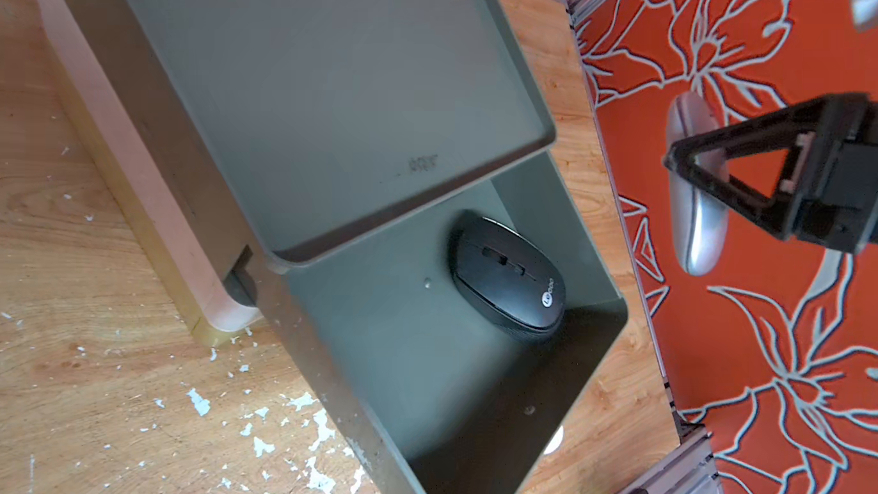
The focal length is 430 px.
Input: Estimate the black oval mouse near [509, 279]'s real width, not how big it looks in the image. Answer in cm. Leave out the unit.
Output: 5.9
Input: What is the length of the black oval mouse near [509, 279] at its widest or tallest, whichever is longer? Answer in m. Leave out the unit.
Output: 0.094
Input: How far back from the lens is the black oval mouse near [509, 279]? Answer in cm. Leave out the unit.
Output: 28.3
